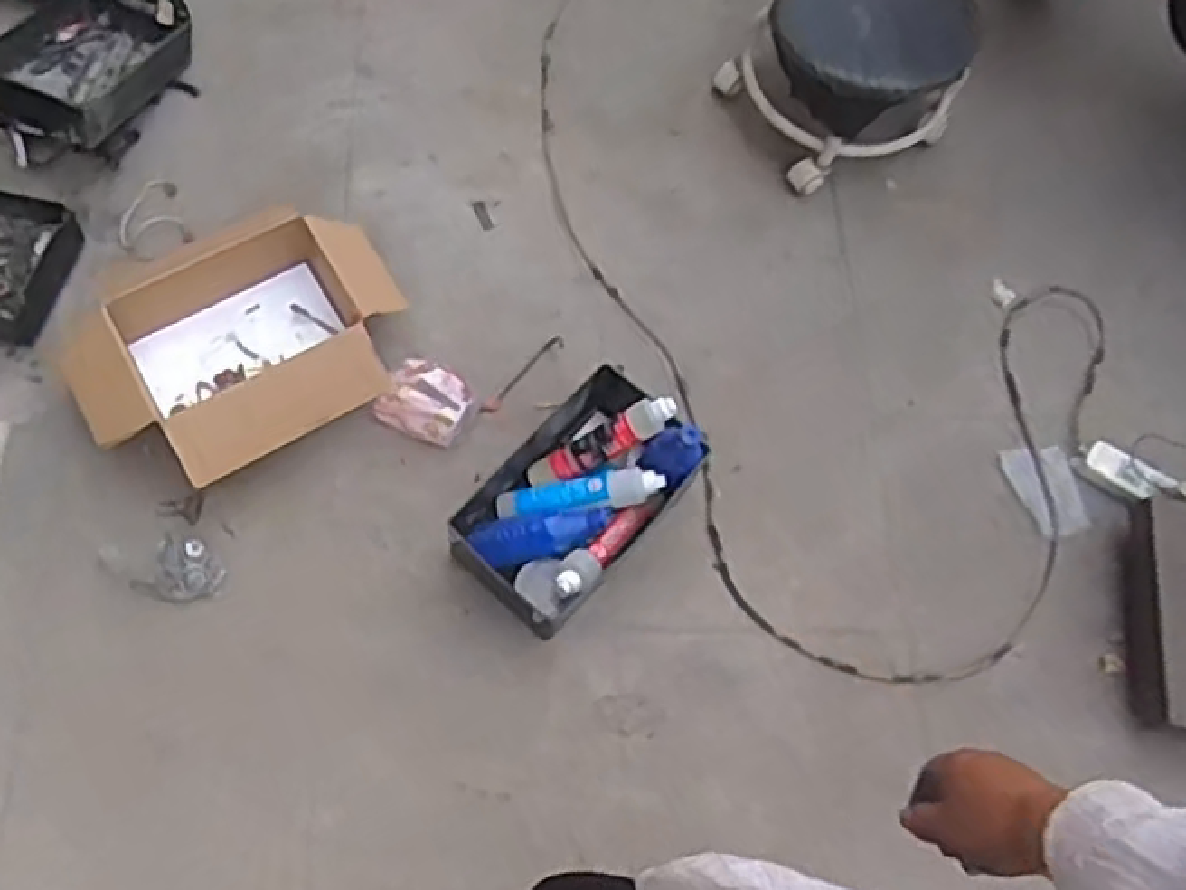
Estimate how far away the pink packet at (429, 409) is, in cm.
150.7
